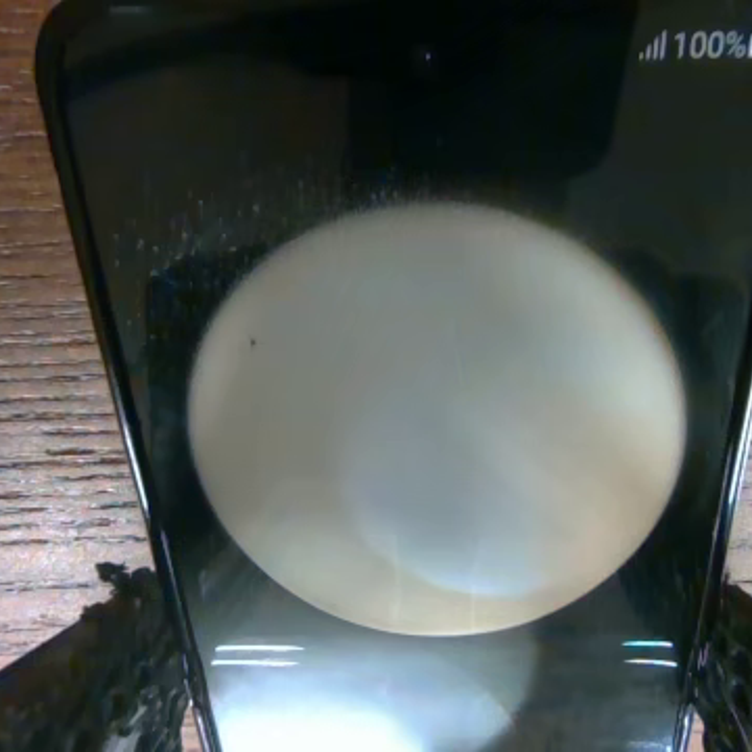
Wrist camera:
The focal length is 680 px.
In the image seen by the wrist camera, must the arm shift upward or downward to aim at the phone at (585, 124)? up
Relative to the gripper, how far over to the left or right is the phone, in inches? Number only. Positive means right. 0.5
